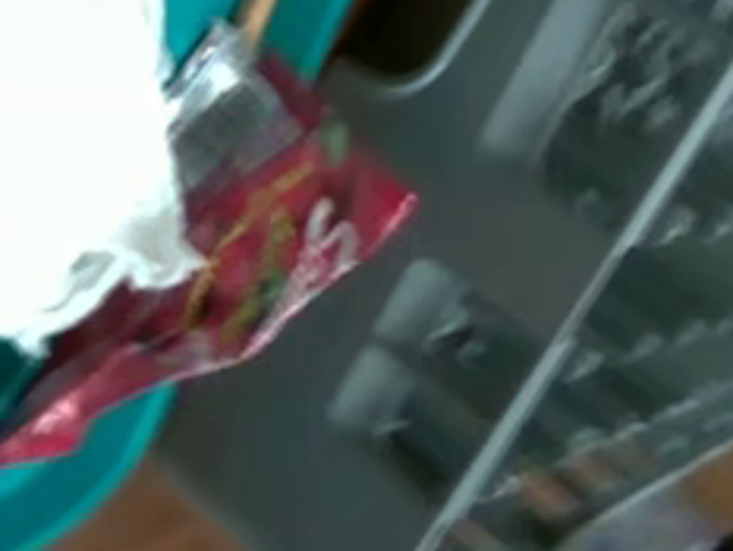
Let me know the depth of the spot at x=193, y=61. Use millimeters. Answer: about 254 mm
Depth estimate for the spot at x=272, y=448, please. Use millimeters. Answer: about 327 mm
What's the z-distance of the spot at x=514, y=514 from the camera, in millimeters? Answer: about 449 mm
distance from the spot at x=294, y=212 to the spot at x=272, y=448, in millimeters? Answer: about 110 mm
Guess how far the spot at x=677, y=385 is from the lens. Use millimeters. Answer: about 544 mm
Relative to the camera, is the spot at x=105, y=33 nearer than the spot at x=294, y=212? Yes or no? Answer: yes
